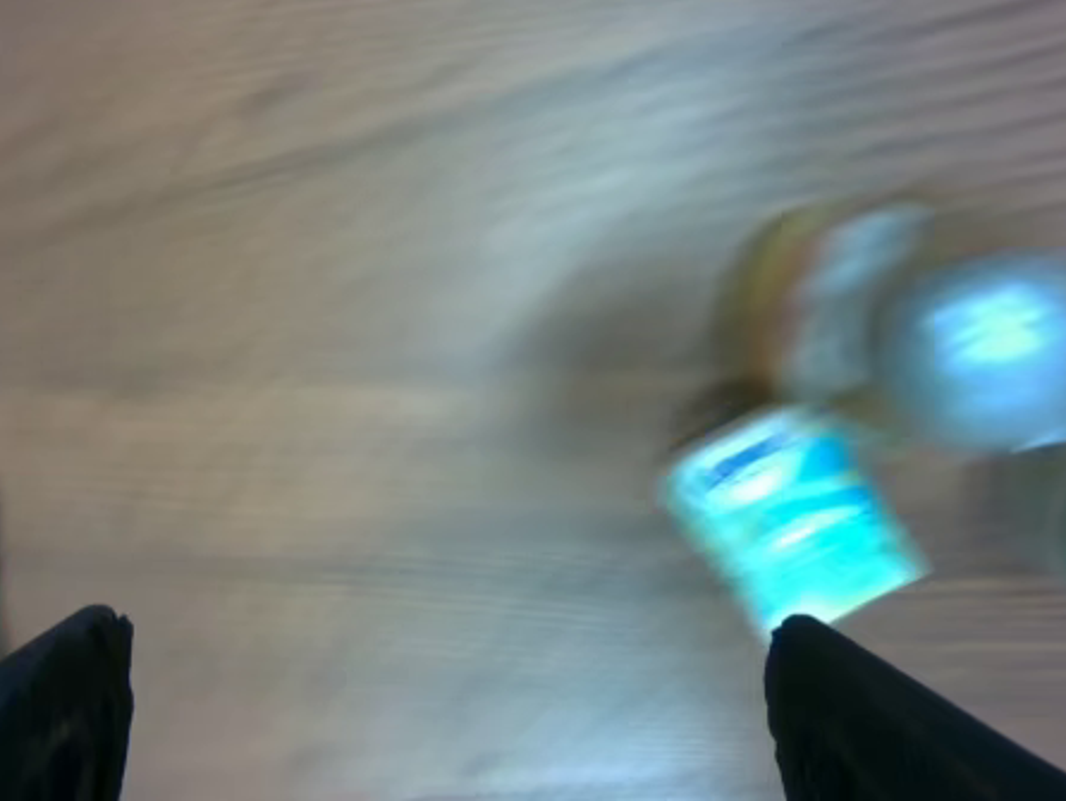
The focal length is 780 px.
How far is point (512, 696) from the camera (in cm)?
31.8
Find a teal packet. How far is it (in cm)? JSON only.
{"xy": [770, 498], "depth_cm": 26.1}
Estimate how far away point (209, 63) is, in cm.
30.8
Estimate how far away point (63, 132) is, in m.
0.324
